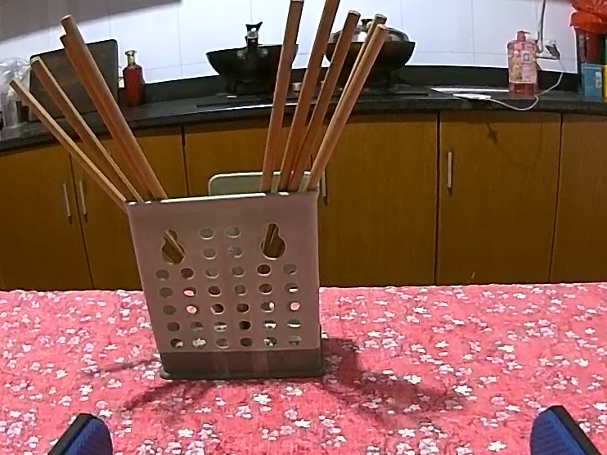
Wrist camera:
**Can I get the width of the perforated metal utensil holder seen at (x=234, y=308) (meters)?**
0.127 m

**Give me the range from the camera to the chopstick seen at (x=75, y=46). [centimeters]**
25.0 cm

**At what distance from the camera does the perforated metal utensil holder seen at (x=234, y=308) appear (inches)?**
14.1 in

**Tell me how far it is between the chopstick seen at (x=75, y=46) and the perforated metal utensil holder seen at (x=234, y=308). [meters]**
0.209 m

